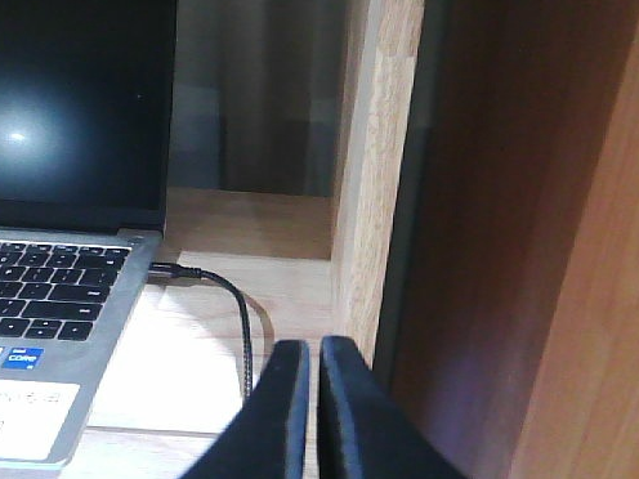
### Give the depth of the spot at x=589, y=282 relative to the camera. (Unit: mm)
I'd estimate 342mm.

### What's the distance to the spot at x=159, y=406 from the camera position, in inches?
14.0in, roughly.

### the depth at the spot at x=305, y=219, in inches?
Depth: 22.8in.

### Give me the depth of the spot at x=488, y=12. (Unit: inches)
Around 22.5in.

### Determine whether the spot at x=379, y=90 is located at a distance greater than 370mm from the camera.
no

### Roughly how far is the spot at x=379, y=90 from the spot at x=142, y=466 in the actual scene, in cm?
Roughly 25.6cm.

